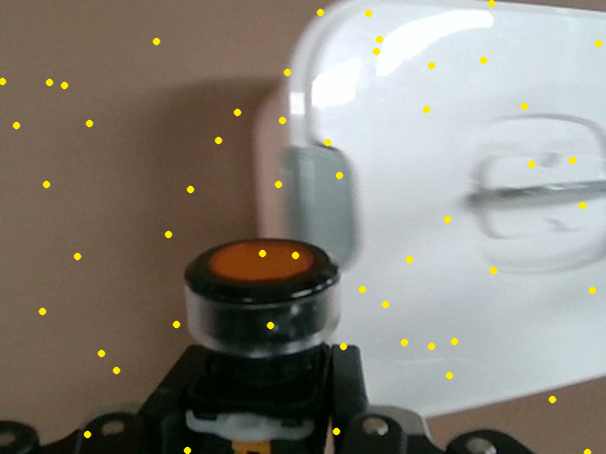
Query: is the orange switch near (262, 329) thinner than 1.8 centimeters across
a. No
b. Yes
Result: a
